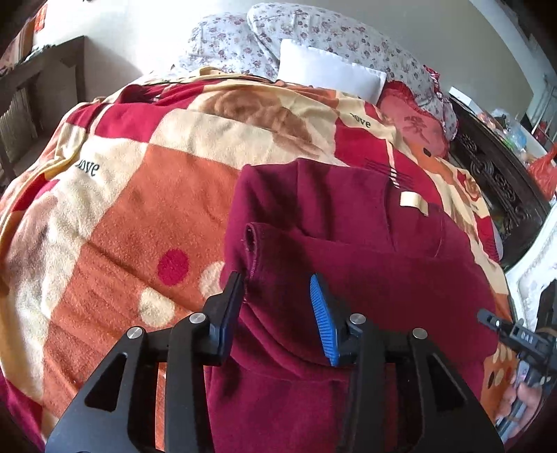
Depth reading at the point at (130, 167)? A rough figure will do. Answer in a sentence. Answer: Measured from the camera, the point at (130, 167) is 20 cm away.
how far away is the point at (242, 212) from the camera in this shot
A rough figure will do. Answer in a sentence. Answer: The camera sees the point at (242, 212) at a depth of 16 cm.
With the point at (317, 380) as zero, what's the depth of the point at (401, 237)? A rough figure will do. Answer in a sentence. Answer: Relative to the point at (317, 380), the point at (401, 237) is further back by 9 cm.
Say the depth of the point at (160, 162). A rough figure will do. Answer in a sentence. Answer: From the lens, the point at (160, 162) is about 20 cm away.
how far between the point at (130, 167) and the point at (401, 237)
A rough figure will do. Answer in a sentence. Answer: The distance from the point at (130, 167) to the point at (401, 237) is 32 cm.
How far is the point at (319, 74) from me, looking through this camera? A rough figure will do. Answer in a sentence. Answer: The distance from the camera to the point at (319, 74) is 56 cm.
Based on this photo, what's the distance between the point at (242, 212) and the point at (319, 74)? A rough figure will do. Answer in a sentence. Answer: The point at (319, 74) lies at a distance from the point at (242, 212) of about 66 cm.
